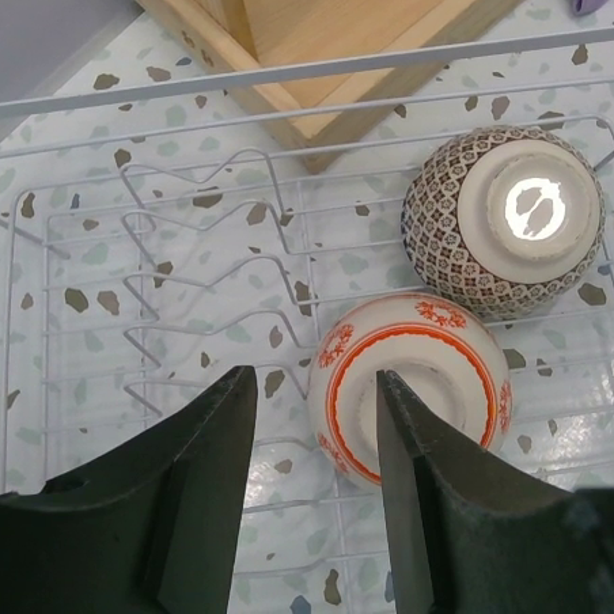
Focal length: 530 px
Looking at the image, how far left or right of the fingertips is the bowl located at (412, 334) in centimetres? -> 4.1 cm right
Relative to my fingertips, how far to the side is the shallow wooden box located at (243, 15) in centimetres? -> 5.5 cm left
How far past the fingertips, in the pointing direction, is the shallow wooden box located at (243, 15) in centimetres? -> 28.3 cm
